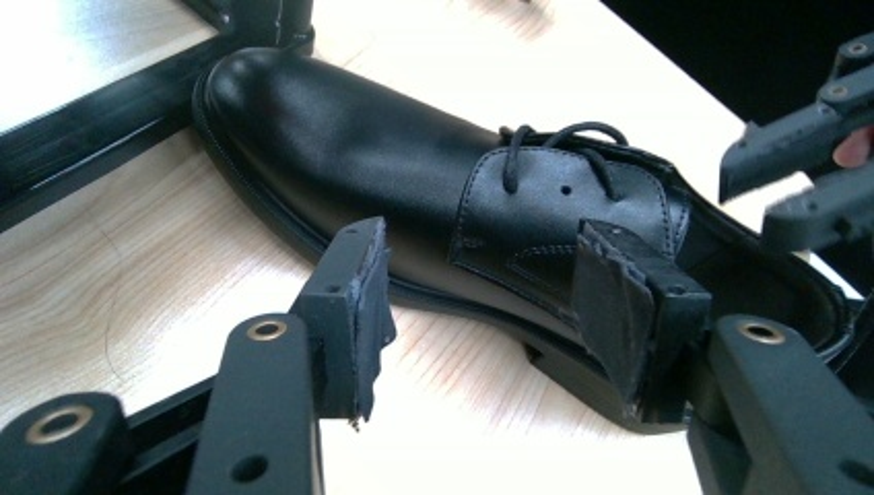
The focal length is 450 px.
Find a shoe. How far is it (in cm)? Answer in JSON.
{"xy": [334, 153], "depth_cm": 18.4}
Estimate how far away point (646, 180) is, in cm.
15.7
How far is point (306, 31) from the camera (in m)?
0.258
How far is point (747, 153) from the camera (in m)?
0.169
